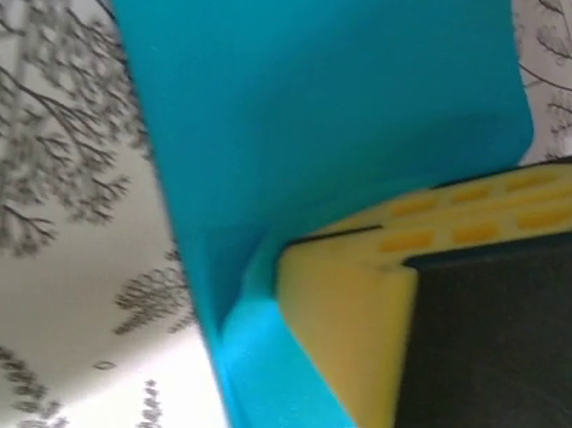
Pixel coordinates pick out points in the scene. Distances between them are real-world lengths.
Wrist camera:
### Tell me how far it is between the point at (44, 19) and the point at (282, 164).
Close to 1.8 in.

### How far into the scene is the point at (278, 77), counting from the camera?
About 4.2 in.

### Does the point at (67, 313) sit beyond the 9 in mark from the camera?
no

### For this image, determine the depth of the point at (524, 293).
Around 3.0 in.

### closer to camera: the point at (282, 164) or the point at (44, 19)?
That's the point at (44, 19).

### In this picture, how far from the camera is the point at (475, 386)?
Roughly 3.3 in.

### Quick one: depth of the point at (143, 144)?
3.9 in.

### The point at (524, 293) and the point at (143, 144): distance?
roughly 2.6 in

